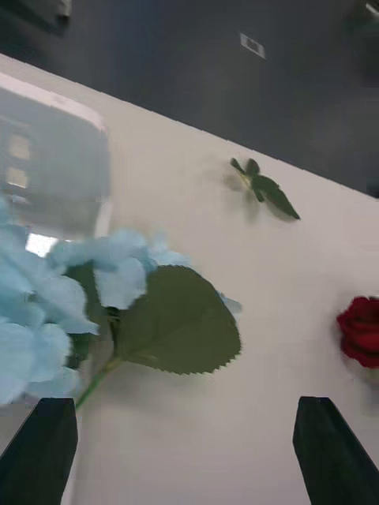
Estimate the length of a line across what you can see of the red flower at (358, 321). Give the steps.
Real size ~ 8.5 cm
Opposite edges: (358, 297), (358, 360)
Size in pixels = 360 - 297 = 63 px
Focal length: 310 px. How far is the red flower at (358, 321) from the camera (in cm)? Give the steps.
Depth = focal length * real size / size in pixels = 310 * 8.5 / 63 = 41.8 cm
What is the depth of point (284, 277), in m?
0.435
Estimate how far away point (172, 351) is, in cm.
22.7
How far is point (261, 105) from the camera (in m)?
2.034
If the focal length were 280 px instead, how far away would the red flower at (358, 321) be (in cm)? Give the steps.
Depth = focal length * real size / size in pixels = 280 * 8.5 / 63 = 37.8 cm
